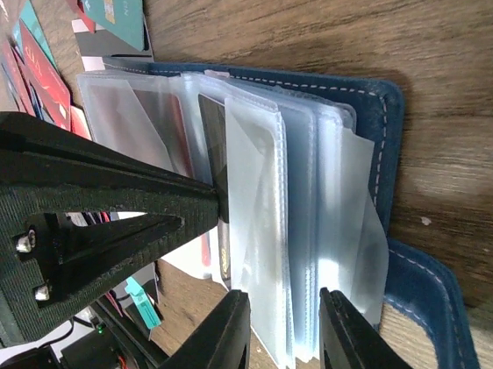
To stop the red card at (38,63) from being pushed sideways into the black card at (213,114), which side of the red card at (38,63) should a stopper go on, left or right, as the camera sees it?
right
To focus on the red card at (38,63) instead of the black card at (213,114), should a photographer set the lens nearer or farther?
farther
With focus locked on the red card at (38,63), does the black card at (213,114) sit behind the focus or in front of the focus?
in front of the focus
If I'm looking into the lens and want the red card at (38,63) moved next to the black card at (213,114), do I move it to my left or right?
left
